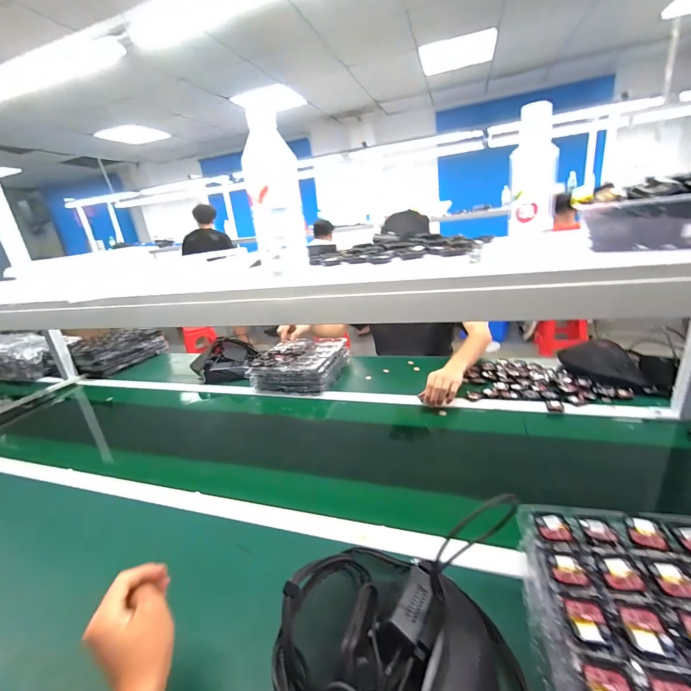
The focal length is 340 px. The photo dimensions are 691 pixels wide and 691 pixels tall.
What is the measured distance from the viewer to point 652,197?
0.371 meters

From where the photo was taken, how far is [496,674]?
0.381 m

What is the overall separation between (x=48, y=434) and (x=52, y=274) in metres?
0.627

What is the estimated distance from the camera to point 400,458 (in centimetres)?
100.9

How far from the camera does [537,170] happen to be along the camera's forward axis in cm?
59.3

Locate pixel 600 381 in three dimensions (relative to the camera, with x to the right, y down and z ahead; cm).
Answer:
(66.7, 9.3, 89.8)

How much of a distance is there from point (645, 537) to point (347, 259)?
560 mm

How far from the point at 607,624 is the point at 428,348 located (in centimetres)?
116.7

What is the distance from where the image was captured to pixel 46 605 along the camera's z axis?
105.2 centimetres

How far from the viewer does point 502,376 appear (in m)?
1.011

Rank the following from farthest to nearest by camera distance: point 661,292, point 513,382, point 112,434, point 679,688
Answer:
point 112,434 > point 513,382 > point 661,292 > point 679,688

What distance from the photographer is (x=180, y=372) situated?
5.527 ft

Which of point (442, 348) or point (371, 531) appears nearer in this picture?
point (371, 531)

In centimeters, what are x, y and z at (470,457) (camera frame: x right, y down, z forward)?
(30.3, 27.2, 83.0)

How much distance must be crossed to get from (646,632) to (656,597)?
0.138 ft

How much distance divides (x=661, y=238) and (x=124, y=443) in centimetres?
184.6

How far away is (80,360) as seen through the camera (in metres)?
1.378

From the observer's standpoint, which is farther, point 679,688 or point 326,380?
point 326,380

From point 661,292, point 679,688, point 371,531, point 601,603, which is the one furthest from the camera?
point 661,292

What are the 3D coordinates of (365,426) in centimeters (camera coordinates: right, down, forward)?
(6.1, 25.0, 106.4)

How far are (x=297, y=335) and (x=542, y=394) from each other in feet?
2.541

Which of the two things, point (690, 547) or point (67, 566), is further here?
point (67, 566)

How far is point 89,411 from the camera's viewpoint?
143.4 cm
